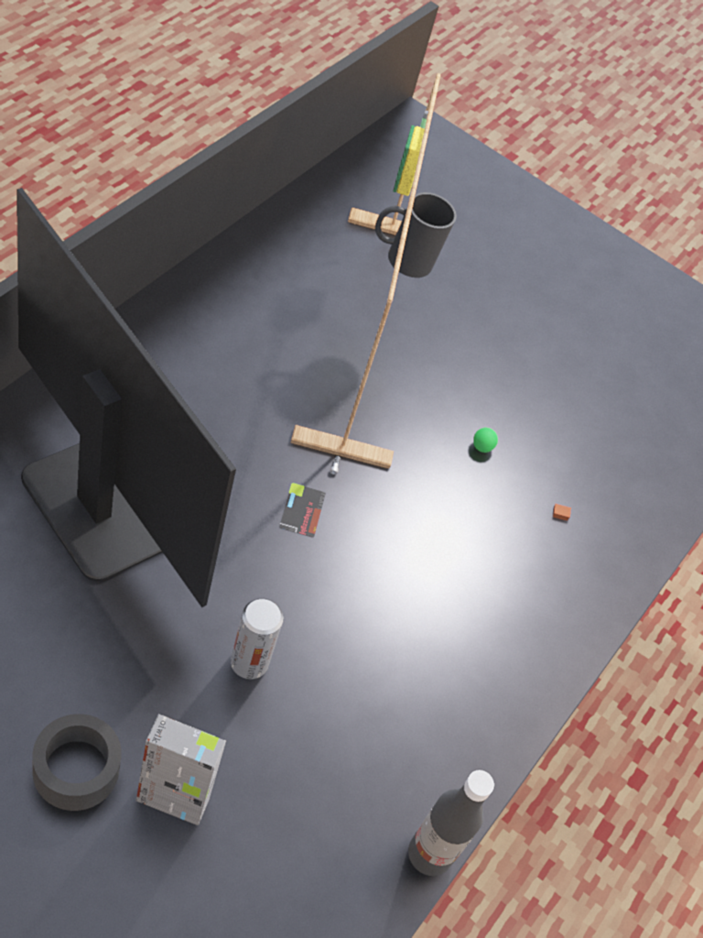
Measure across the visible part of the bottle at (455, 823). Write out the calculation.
Physical span ≈ 5.8 cm
Opposite edges: (432, 807), (473, 836)
Span in the image = sqrt((473 - 432)^2 + (836 - 807)^2) = 50 px
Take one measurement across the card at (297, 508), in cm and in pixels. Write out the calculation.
Physical span ≈ 5.2 cm
Opposite edges: (286, 505), (319, 515)
Span in the image = sqrt((319 - 286)^2 + (515 - 505)^2) = 34 px
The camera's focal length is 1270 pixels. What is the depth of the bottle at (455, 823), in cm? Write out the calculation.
Depth = focal length * physical span / span in the image = 1270 * 5.8 / 50 = 147.3 cm
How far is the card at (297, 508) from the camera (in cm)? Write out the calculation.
Depth = focal length * physical span / span in the image = 1270 * 5.2 / 34 = 194.2 cm
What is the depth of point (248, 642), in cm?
164.2
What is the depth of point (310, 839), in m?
1.607
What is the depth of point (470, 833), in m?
1.502
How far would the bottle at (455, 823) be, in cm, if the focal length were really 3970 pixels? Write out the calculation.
Depth = focal length * physical span / span in the image = 3970 * 5.8 / 50 = 460.5 cm
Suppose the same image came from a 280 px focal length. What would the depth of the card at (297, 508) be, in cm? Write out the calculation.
Depth = focal length * physical span / span in the image = 280 * 5.2 / 34 = 42.8 cm
